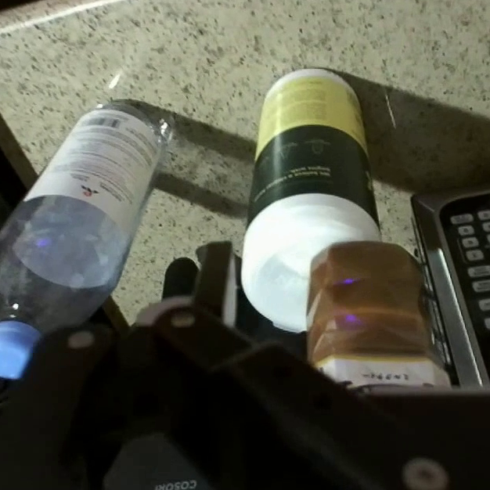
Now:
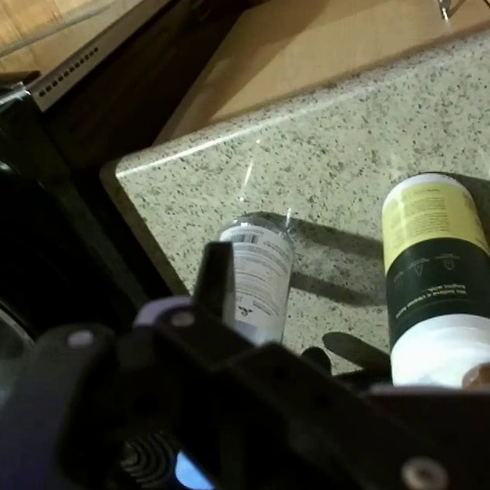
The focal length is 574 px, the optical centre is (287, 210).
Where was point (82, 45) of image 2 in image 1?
out of view
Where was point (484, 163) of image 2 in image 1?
[373, 62]
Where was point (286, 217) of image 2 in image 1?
[158, 108]
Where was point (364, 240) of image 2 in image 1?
[243, 142]
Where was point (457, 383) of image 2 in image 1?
[307, 264]
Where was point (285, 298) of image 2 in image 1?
[145, 191]
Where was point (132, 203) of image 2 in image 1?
out of view
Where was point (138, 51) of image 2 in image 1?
out of view
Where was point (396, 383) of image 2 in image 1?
[244, 266]
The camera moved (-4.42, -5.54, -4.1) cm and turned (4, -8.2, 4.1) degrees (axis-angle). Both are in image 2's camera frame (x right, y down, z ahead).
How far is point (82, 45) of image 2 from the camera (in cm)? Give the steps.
In image 1: out of view, so can't triangulate
Depth by eye ≈ 62.1 cm
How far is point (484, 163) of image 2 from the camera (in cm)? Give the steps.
In image 1: (373, 62)
Lens distortion: small
With the camera's turn undone = (373, 62) rotated by (-4, 8.2, -4.1) degrees = (448, 91)
Disparity in y = 91 − 163 = -72 px
Pixels from centre = 91 − 210 = -119 px
Depth = (focal length × move down − pixels from centre × move ahead) / disparity = (574 × (-5.54) − (-119) × (-4.1)) / (-72) = (-3179.96 − 487.9) / (-72) = -3667.86 / (-72) = 50.9 cm
